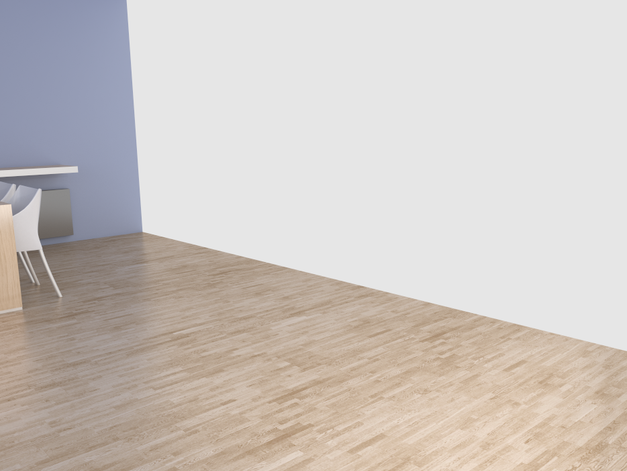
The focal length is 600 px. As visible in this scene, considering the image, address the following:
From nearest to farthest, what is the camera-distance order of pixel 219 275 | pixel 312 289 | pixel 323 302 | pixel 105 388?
pixel 105 388 → pixel 323 302 → pixel 312 289 → pixel 219 275

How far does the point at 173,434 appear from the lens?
2.32 meters

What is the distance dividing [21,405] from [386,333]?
1.91 m

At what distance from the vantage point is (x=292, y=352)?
10.4ft

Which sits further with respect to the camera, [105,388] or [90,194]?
[90,194]

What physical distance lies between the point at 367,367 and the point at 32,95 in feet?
16.0

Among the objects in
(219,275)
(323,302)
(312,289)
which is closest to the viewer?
(323,302)

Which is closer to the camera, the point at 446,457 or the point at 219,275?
the point at 446,457

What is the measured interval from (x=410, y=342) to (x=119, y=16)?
5.20 meters

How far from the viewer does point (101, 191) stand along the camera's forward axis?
21.9ft

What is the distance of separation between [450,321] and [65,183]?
4.59 metres

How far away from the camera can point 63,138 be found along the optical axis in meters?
6.32

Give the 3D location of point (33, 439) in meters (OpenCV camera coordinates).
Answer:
(-1.09, 0.79, 2.28)

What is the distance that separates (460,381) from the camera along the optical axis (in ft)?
9.11

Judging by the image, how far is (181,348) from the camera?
3238 millimetres

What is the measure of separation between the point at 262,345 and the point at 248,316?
0.54 meters

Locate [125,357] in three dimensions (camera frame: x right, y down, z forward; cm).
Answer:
(-99, 64, 312)

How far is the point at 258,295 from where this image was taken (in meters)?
4.25

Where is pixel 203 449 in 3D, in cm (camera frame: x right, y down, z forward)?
(-41, 80, 220)

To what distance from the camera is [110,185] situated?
6.73 meters

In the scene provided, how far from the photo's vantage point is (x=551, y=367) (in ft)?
9.58

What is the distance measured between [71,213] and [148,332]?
3.42 m
